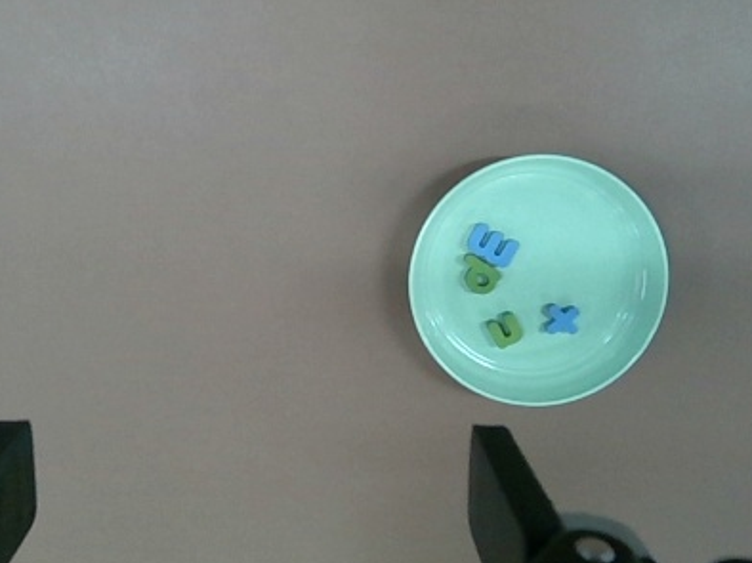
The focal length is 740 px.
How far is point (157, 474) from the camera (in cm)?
63.6
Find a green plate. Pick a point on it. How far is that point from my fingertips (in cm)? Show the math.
Where the fingertips would meet: at (251, 467), depth ≈ 16.4 cm
Green plate: at (626, 222), depth ≈ 57.5 cm
Ahead = object depth − fingertip depth = 57.5 − 16.4 = 41.1 cm
Right of the fingertips ≈ 26.7 cm
Down from the fingertips ≈ -3.5 cm
Distance = √(ahead² + right² + down²) = √(41.1² + 26.7² + (-3.5)²) = 49.1 cm
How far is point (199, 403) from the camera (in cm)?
62.6
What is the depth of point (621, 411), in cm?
60.8
